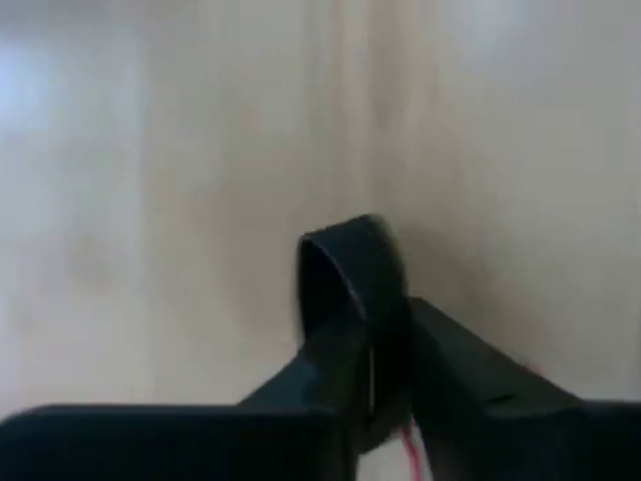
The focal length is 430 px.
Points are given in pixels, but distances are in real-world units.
### what is distance between the spot at pixel 541,314 and the spot at pixel 151,273
Tell me briefly.
Somewhere around 10.8 cm.

### what is distance between the spot at pixel 15,341 and the spot at pixel 171,366
Tell me briefly.
Somewhere around 5.3 cm.

### what is distance between the spot at pixel 124,123 and the spot at pixel 325,124
Tell me briefly.
Somewhere around 5.7 cm.

### Can you tell if the spot at pixel 15,341 is more than 20 cm away from the camera? (Y/N)
N

### State how much farther from the camera the spot at pixel 151,273 is than the spot at pixel 541,314. Tell me briefly.
2.1 cm.

### Work out how far the spot at pixel 453,242 is from the camera's viewpoint. Tell me briefly.
I'd estimate 11.0 cm.

### Check whether the distance from the camera to the spot at pixel 325,124 exceeds 6 cm. (Y/N)
Y

### What's the distance to the spot at pixel 124,123 from the camera position? Tell me briefly.
12.4 cm.

